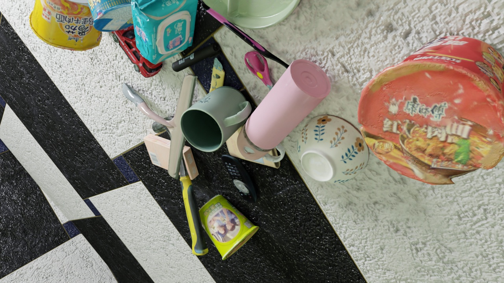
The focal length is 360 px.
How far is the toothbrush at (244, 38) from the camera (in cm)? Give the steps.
Edges: (200, 4), (286, 68)
Actual size across the line of sight ≈ 15.9 cm
Size in pixels = √((286 − 200)² + (68 − 4)²) = 107 px
Distance = focal length × actual size / size in pixels = 360 × 15.9 / 107 = 53.5 cm
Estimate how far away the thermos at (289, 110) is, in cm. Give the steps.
Edges: (320, 67), (239, 151)
Actual size across the line of sight ≈ 18.0 cm
Size in pixels = √((320 − 239)² + (151 − 67)²) = 117 px
Distance = focal length × actual size / size in pixels = 360 × 18.0 / 117 = 55.4 cm
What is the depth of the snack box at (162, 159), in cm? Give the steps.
Edges: (145, 145), (196, 165)
Actual size across the line of sight ≈ 13.8 cm
Size in pixels = √((196 − 145)² + (165 − 145)²) = 55 px
Distance = focal length × actual size / size in pixels = 360 × 13.8 / 55 = 90.3 cm
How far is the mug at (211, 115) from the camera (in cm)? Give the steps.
Edges: (240, 92), (189, 143)
Actual size across the line of sight ≈ 12.3 cm
Size in pixels = √((240 − 189)² + (143 − 92)²) = 72 px
Distance = focal length × actual size / size in pixels = 360 × 12.3 / 72 = 61.5 cm
